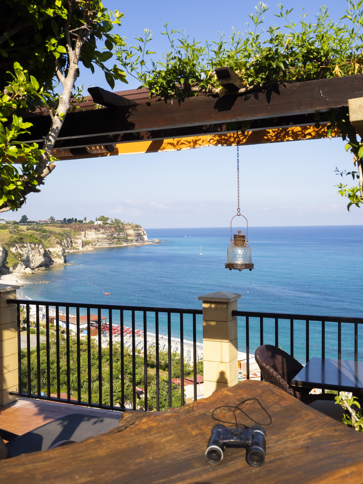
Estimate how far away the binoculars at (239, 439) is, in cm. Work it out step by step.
Edges: (206, 449), (265, 449)
Actual size: about 23.0 cm
Apparent size = 265 - 206 = 59 px
Focal length: about 430 px
Distance from the camera = focal length * actual size / apparent size = 430 * 23.0 / 59 = 167.6 cm
